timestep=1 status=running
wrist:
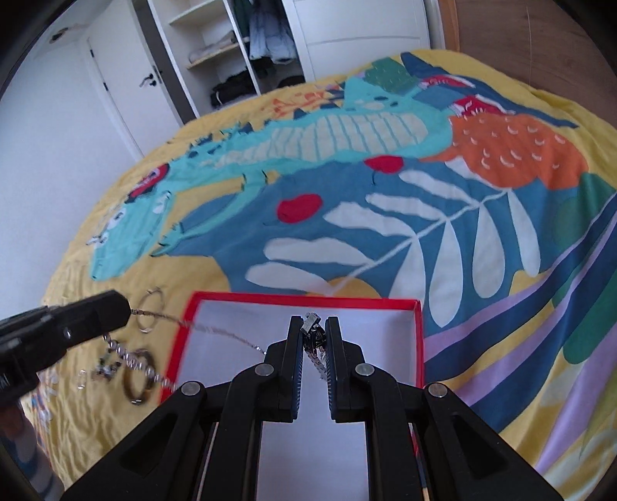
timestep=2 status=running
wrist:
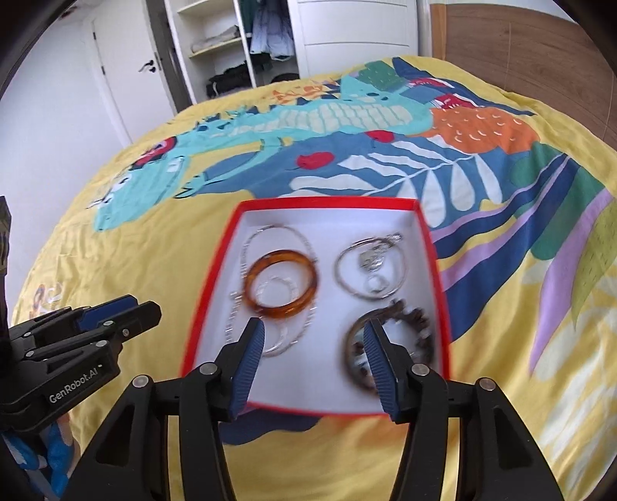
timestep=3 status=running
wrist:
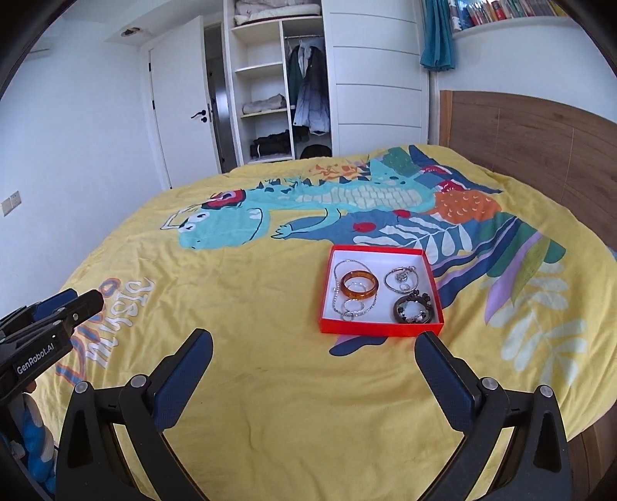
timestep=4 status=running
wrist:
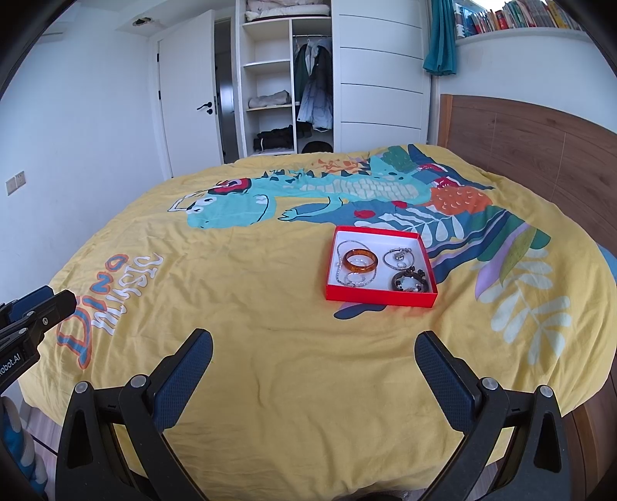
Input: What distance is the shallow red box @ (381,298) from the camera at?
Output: Roughly 39.9cm
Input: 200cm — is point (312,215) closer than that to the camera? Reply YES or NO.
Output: YES
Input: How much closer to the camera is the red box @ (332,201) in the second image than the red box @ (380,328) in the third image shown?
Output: 9.8cm
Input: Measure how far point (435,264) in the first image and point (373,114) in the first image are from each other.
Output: Roughly 41.1cm
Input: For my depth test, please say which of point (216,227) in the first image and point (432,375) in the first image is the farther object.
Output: Point (216,227) in the first image
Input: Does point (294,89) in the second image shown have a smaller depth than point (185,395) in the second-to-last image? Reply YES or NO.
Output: NO
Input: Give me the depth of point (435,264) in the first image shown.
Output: Roughly 20.7cm
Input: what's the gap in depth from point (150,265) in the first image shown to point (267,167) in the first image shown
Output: Roughly 6.4cm
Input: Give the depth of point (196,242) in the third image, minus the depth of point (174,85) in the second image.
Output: -53.0cm
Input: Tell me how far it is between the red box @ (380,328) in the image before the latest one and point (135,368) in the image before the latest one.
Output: Roughly 44.1cm
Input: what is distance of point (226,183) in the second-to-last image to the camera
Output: Roughly 110.8cm
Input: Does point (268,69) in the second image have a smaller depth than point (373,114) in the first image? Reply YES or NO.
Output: NO
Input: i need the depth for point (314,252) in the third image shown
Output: Roughly 55.9cm
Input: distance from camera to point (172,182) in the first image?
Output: Roughly 49.8cm
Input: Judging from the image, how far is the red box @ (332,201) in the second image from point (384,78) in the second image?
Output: Roughly 73.7cm
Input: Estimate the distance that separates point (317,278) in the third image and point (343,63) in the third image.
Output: Roughly 153.1cm
